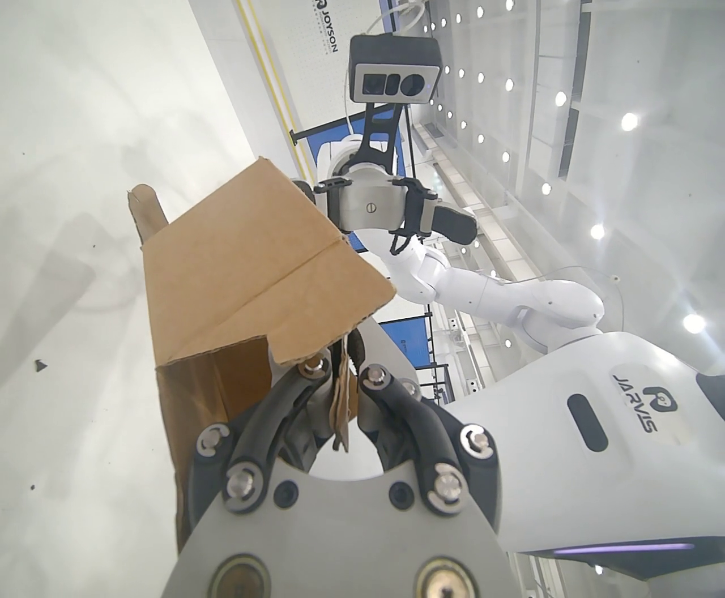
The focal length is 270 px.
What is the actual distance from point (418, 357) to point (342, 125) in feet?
10.01

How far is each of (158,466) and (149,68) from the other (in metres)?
0.45

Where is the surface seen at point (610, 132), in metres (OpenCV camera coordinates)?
(3.569, -2.322, 3.325)

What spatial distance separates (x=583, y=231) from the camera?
418.2 cm

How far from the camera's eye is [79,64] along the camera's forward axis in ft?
0.70

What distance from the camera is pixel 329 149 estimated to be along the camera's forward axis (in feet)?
1.14

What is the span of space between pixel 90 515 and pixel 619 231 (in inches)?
213.30

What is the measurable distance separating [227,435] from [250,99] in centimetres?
256.9

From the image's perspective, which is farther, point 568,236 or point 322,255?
point 568,236

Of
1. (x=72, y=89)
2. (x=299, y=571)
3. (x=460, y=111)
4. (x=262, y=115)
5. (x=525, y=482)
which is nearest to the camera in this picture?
(x=299, y=571)

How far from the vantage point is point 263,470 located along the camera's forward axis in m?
0.06

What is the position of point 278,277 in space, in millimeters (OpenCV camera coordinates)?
(-22, -9, 89)

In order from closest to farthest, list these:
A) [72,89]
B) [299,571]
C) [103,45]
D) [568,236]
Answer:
[299,571]
[72,89]
[103,45]
[568,236]

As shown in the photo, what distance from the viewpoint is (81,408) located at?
0.635ft

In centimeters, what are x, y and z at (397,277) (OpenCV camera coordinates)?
(9.4, -4.9, 49.4)

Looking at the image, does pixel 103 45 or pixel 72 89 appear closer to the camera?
pixel 72 89

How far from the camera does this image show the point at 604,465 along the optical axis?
0.27 metres

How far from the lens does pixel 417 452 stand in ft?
0.22

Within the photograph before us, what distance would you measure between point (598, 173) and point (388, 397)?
547.1 centimetres

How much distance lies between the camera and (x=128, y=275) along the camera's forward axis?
0.823 feet

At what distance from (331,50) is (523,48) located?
4340 millimetres

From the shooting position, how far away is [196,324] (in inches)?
3.40

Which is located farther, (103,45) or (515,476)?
(515,476)
